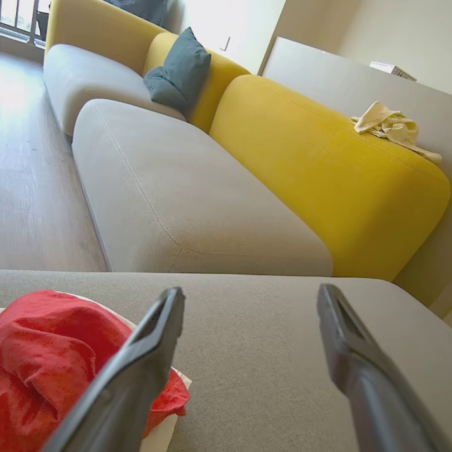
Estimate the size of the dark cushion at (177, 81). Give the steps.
Real size ≈ 33.8 cm
Opposite edges: (159, 103), (204, 49)
Size in the image = √((204 − 159)² + (103 − 49)²) = 70 px
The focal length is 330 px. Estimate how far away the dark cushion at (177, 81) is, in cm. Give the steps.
Distance = focal length × real size / size in the image = 330 × 33.8 / 70 = 159.3 cm
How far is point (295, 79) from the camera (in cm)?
163.6
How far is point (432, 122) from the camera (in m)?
1.107
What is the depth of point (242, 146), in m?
1.434
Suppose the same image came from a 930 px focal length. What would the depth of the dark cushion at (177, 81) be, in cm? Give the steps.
Distance = focal length × real size / size in the image = 930 × 33.8 / 70 = 449.1 cm
